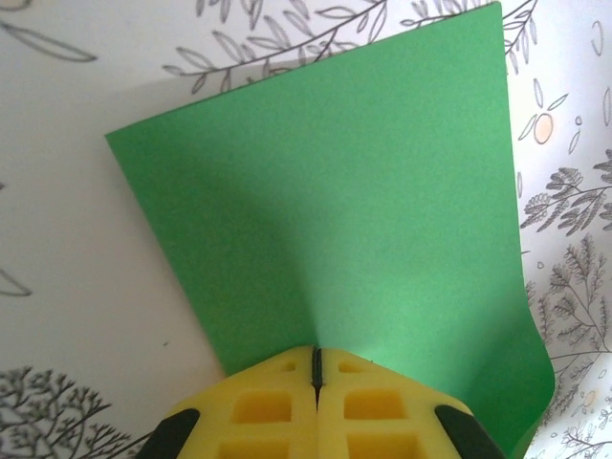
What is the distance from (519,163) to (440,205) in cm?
3.5

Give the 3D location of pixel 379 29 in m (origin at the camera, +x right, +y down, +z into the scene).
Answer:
(0.015, -0.044, 0.081)

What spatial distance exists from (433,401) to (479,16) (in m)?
0.090

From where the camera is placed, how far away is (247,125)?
72 millimetres

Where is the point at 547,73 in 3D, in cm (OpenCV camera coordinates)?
(7.1, -4.7, 10.9)

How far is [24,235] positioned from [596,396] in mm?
243

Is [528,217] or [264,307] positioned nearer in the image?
[264,307]

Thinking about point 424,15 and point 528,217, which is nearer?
point 424,15

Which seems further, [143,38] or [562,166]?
[562,166]

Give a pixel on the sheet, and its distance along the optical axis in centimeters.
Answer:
(354,220), 8.9 centimeters

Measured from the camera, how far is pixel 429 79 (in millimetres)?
89

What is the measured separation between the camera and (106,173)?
6.4cm

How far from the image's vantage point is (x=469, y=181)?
4.08 inches

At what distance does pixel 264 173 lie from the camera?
0.075 meters

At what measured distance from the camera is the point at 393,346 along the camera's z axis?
0.346 ft

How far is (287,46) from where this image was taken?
7.3 centimetres

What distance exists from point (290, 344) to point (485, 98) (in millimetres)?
82

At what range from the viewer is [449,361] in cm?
11.9
